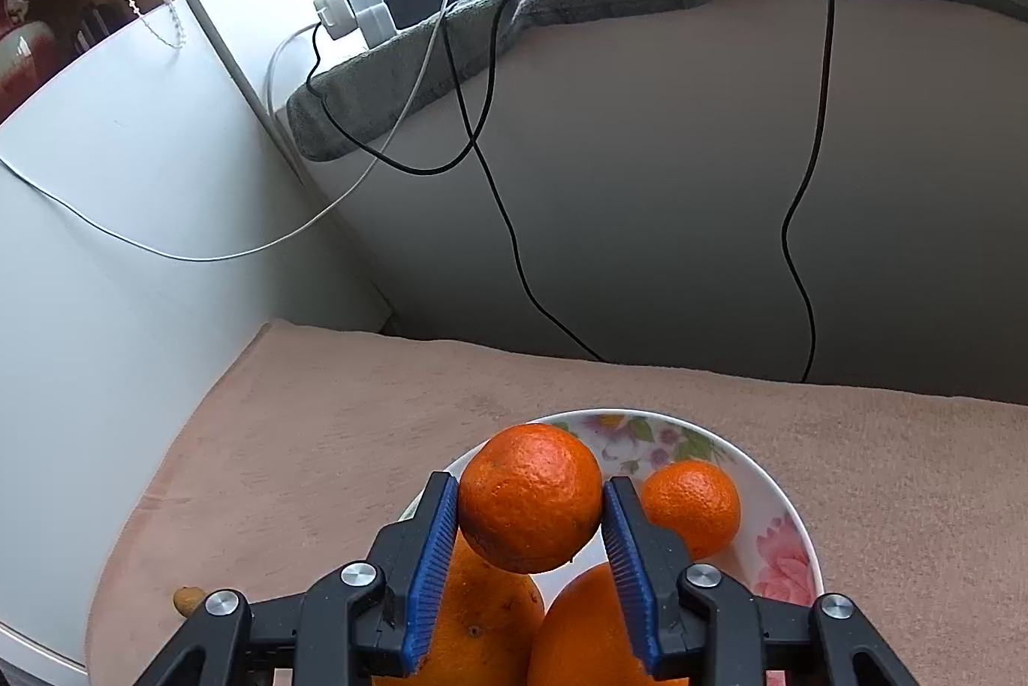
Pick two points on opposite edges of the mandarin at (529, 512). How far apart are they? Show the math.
True size ≈ 3.9 cm
Endpoints: (525, 575), (535, 423)
Size in the image = √((535 - 525)² + (575 - 423)²) = 152 px
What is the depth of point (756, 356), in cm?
37.1
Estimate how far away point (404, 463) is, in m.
0.259
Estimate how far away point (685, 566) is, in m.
0.081
